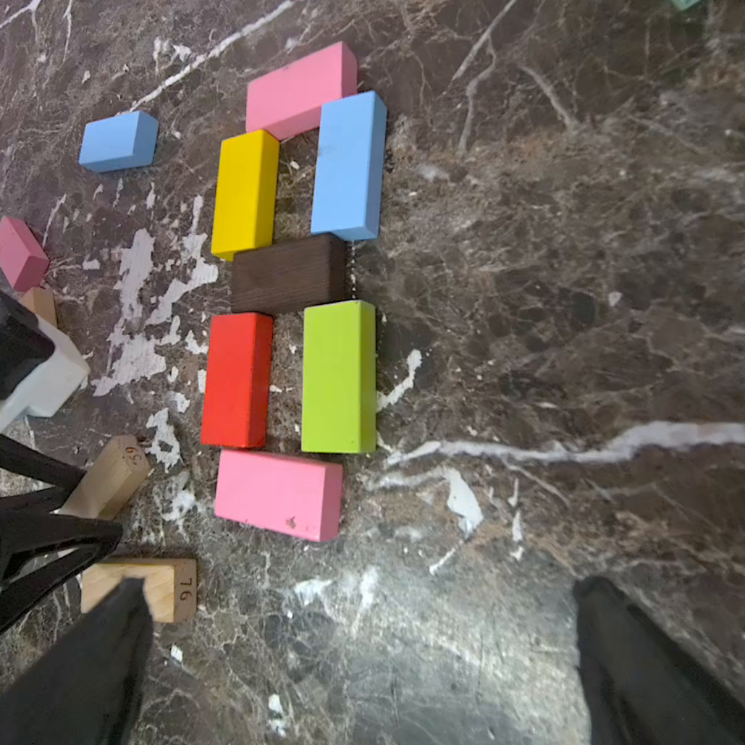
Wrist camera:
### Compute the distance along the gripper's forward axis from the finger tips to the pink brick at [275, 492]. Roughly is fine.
10 centimetres

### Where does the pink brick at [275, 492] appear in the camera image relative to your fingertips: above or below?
above

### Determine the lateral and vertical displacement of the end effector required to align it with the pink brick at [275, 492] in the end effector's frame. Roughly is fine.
left 4 centimetres, down 7 centimetres

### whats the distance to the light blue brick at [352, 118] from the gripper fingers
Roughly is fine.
19 centimetres

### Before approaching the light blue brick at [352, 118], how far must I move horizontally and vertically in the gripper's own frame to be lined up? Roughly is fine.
left 1 centimetre, up 7 centimetres

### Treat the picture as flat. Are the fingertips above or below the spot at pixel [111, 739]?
above

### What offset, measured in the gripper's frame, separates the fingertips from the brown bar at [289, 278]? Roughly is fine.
left 3 centimetres, up 1 centimetre, forward 15 centimetres

